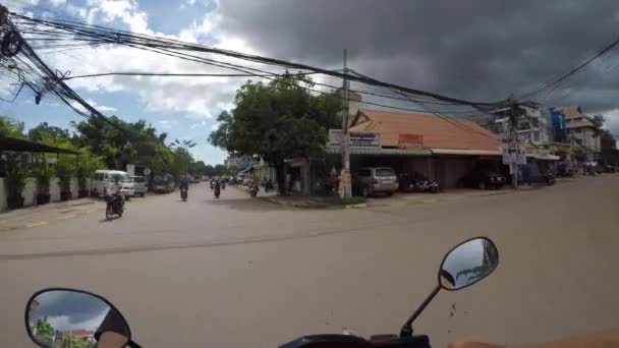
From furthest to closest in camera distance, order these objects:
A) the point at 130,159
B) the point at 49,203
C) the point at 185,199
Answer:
1. the point at 130,159
2. the point at 185,199
3. the point at 49,203

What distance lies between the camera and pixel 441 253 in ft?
25.3

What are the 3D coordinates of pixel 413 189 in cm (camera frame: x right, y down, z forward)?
(678, 103, 2805)

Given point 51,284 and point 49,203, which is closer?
point 51,284

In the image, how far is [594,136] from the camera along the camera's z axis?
77.9 meters

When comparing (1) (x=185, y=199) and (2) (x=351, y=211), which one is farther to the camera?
(1) (x=185, y=199)

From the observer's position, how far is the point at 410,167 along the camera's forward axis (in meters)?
30.9

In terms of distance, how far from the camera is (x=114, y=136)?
41562 millimetres

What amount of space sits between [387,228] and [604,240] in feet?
15.9

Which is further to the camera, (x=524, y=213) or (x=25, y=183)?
(x=25, y=183)

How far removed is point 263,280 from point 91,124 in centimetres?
4017

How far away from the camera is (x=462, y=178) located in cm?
3262

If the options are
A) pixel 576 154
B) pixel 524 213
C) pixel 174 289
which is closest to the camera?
pixel 174 289

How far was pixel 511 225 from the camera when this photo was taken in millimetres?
11227

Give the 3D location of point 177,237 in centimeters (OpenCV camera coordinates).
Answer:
(-333, 161, 1090)

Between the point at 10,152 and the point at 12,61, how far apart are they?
37.6ft

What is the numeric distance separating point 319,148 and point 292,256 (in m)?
15.8

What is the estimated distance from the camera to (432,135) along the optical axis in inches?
1282

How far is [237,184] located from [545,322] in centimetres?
6463

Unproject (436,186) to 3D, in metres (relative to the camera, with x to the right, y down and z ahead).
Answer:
(8.08, 0.81, 27.52)

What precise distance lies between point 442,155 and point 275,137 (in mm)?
13241

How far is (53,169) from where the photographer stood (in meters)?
24.5

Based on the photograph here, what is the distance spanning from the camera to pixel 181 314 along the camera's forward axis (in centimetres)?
462
